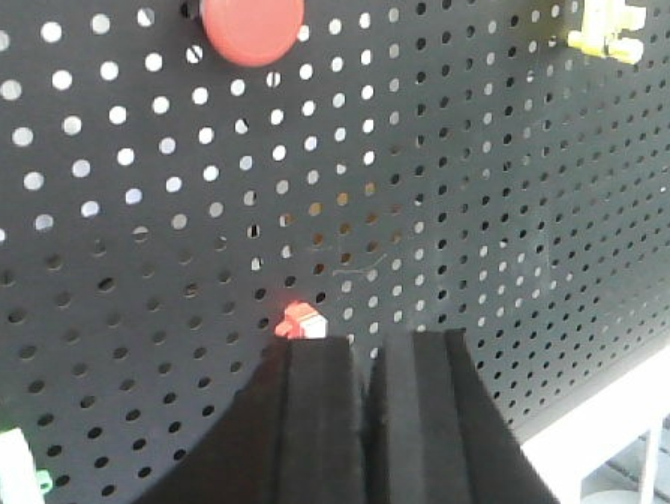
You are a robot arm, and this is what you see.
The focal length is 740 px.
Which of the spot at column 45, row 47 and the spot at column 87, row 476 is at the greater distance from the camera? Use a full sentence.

Of the two, the spot at column 45, row 47 and the spot at column 87, row 476, the farther is the spot at column 87, row 476.

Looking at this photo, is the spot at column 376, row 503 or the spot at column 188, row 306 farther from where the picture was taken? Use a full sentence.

Between the spot at column 376, row 503 and the spot at column 188, row 306, the one lying at greater depth is the spot at column 188, row 306.

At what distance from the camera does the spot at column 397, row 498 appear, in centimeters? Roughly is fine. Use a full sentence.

The spot at column 397, row 498 lies at roughly 8 cm from the camera.

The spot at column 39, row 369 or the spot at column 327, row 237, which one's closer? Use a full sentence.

Of the spot at column 39, row 369 and the spot at column 327, row 237, the one nearer the lens is the spot at column 39, row 369.

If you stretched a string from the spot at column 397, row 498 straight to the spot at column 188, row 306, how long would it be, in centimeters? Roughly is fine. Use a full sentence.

The segment joining the spot at column 397, row 498 and the spot at column 188, row 306 has a length of 24 cm.

